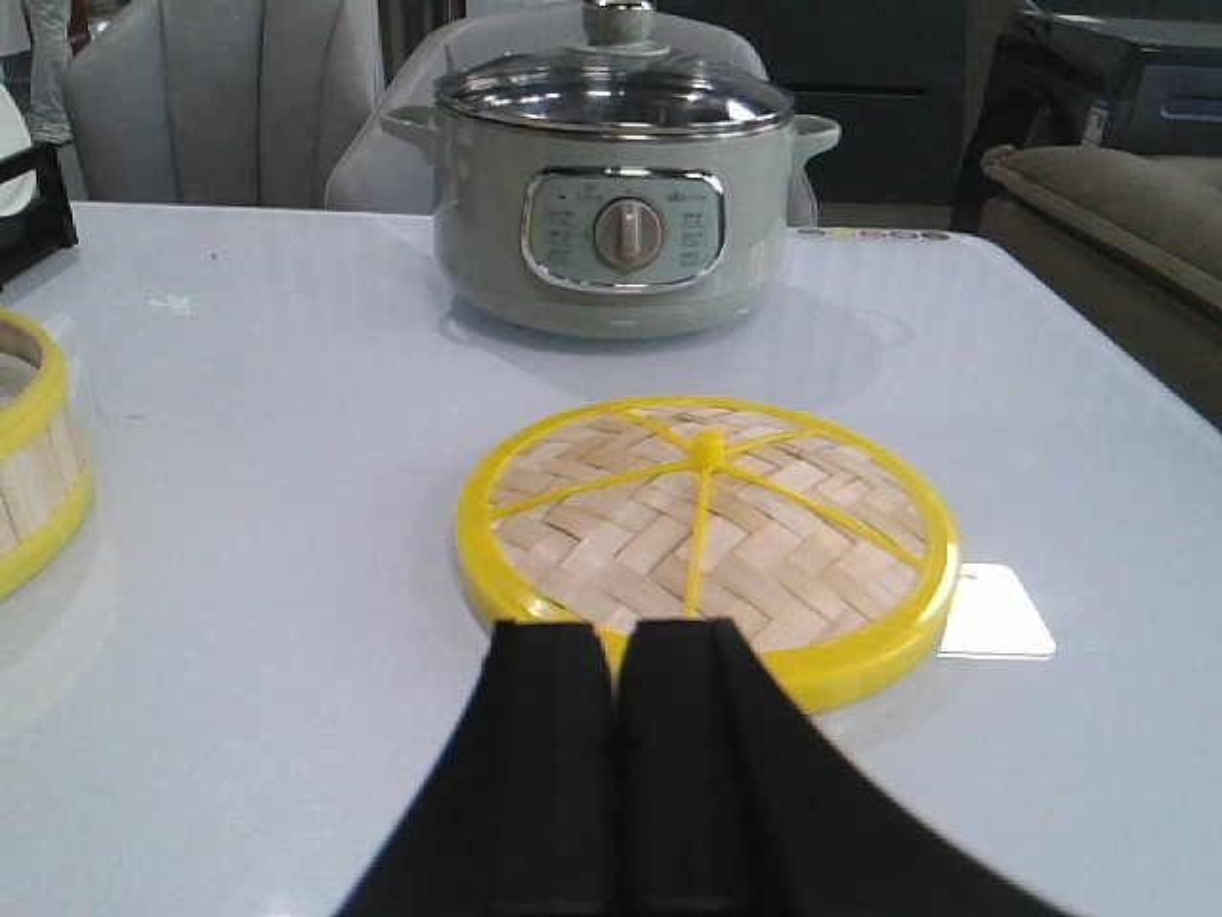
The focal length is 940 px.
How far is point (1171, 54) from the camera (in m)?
1.611
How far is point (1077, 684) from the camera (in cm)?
36.3
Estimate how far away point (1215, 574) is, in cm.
42.9
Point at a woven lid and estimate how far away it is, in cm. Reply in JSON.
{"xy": [617, 514], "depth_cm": 39.1}
